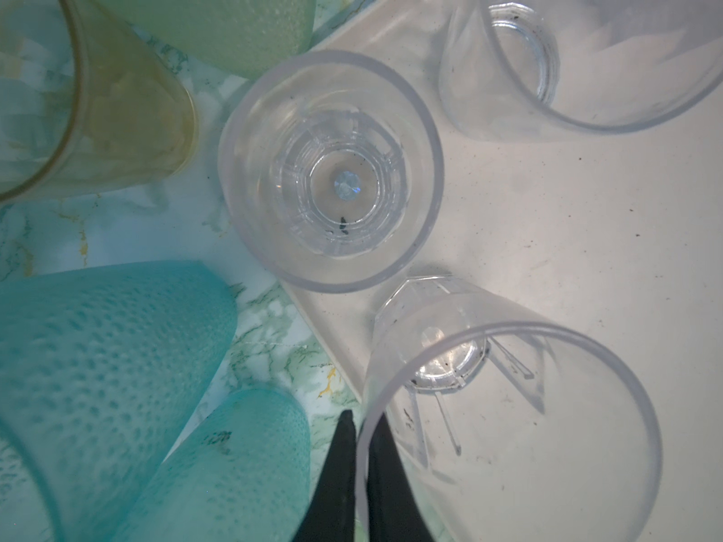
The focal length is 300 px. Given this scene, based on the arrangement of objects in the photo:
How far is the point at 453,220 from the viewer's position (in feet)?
0.521

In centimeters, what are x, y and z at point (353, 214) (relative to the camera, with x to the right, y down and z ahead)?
(-0.4, -2.8, 15.8)

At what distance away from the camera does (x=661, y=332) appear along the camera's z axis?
0.172m

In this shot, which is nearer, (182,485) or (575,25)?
(182,485)

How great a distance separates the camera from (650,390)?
181mm

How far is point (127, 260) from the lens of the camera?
167 millimetres

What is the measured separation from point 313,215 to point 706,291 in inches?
8.56

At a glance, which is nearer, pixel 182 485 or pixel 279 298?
pixel 182 485

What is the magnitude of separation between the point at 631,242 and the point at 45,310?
240mm

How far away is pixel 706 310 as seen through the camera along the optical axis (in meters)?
0.170

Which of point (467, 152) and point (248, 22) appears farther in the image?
point (467, 152)

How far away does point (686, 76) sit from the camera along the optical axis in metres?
0.077

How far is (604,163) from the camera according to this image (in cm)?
15.2

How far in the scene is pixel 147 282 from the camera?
116mm

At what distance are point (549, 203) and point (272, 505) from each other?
0.584 ft

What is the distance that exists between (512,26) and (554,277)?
0.120m

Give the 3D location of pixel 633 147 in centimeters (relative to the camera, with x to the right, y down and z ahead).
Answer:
(13.8, -5.9, 15.0)
